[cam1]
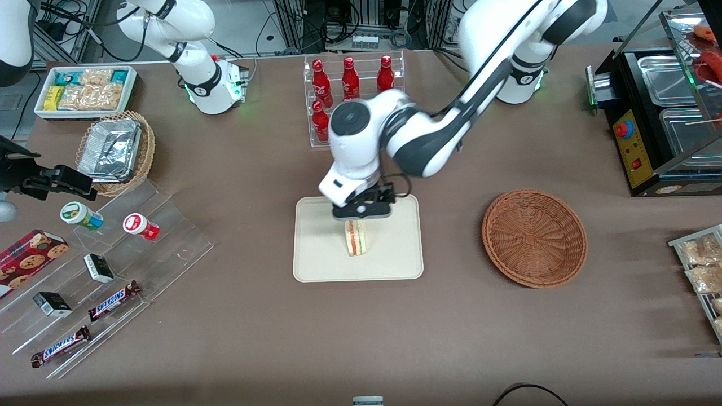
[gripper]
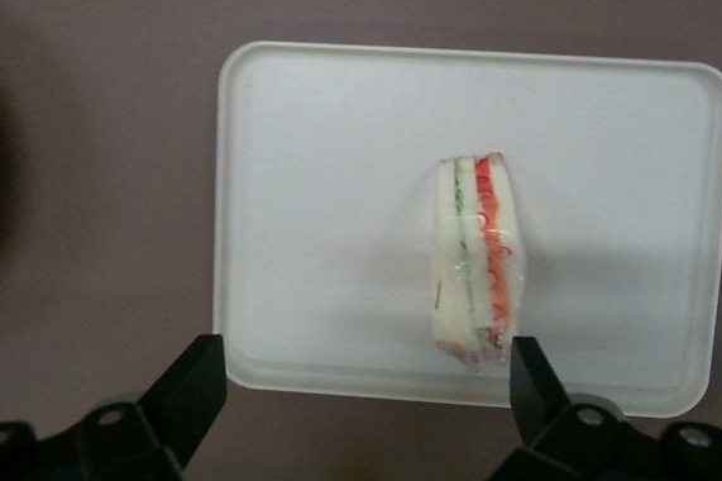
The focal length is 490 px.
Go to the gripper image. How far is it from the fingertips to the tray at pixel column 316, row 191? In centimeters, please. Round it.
About 22 cm.
